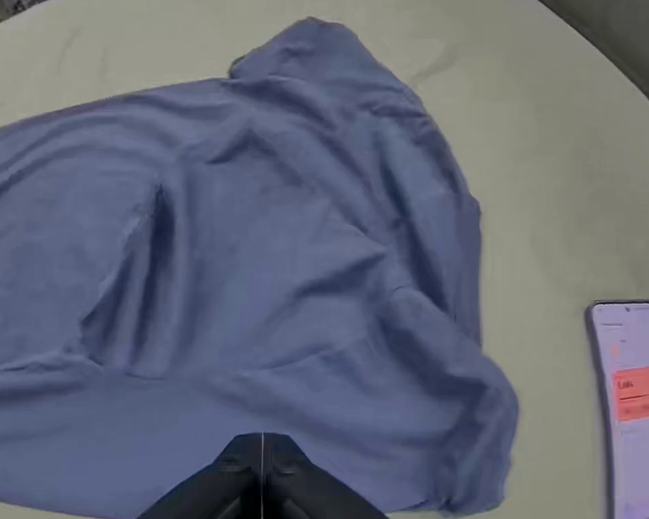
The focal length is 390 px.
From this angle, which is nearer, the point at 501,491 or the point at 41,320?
the point at 501,491

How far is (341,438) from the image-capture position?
0.21 m

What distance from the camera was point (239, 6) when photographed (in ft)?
1.85

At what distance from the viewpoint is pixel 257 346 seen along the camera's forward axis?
0.798ft

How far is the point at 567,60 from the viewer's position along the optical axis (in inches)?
18.26

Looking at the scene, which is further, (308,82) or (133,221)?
(308,82)

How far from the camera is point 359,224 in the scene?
30.0 centimetres

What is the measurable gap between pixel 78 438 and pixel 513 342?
30.2 centimetres

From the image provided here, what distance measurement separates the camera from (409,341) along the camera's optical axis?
24.5cm

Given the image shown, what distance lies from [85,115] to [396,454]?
49.6 centimetres

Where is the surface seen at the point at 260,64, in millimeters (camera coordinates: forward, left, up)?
(438, 72, 244)

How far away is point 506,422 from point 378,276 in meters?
0.13

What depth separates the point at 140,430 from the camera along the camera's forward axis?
8.21 inches

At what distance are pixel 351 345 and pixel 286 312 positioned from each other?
0.161 feet

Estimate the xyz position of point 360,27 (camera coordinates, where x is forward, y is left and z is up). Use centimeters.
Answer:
(49.4, -6.2, 33.1)

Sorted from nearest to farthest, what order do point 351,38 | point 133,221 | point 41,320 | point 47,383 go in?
point 47,383, point 41,320, point 133,221, point 351,38

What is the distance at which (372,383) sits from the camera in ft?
0.76

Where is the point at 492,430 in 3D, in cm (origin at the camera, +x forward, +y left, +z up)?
(21.1, -10.7, -10.2)

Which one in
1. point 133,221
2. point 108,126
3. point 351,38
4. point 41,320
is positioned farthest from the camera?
point 351,38

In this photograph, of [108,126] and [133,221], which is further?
[108,126]

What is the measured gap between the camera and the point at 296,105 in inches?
15.27

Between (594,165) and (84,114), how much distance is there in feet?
1.95

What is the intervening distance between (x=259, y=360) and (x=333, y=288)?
0.07m
